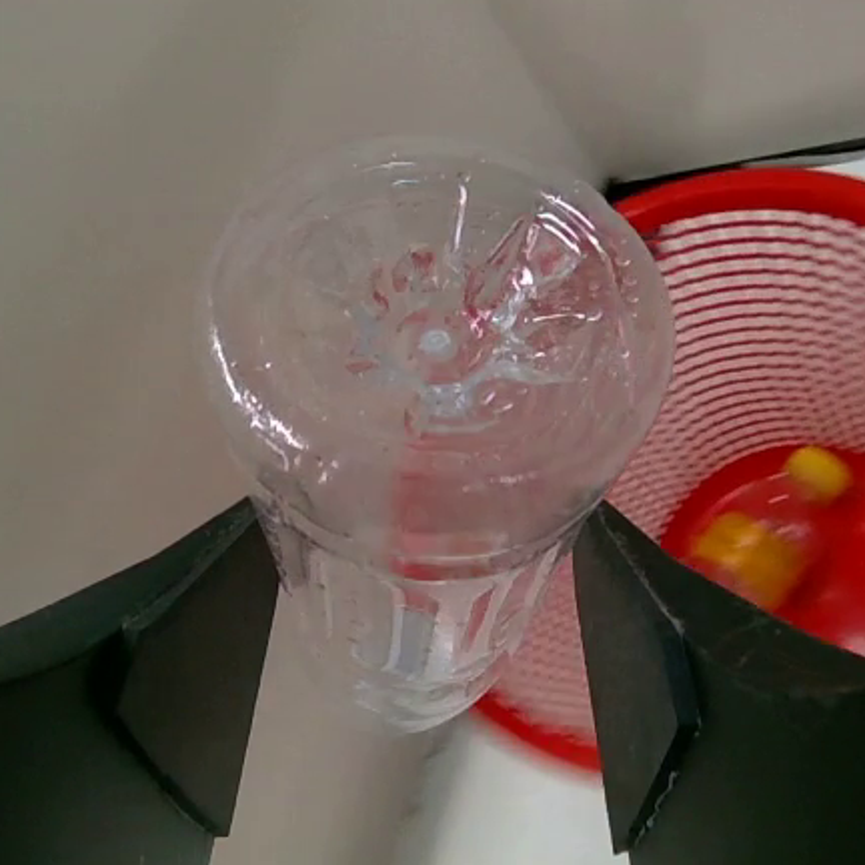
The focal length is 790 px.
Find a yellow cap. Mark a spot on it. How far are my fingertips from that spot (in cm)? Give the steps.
Where the fingertips would meet: at (425, 516), depth ≈ 14.9 cm
Yellow cap: at (817, 469), depth ≈ 44.5 cm
Ahead = object depth - fingertip depth = 44.5 - 14.9 = 29.6 cm
Right of the fingertips ≈ 21.3 cm
Down from the fingertips ≈ 0.7 cm
Total distance = √(ahead² + right² + down²) = √(29.6² + 21.3² + 0.7²) = 36.5 cm
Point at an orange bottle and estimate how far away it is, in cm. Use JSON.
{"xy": [759, 545], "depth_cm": 42.9}
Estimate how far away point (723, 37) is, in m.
0.572
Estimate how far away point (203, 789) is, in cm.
8.9
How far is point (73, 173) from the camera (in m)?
0.374
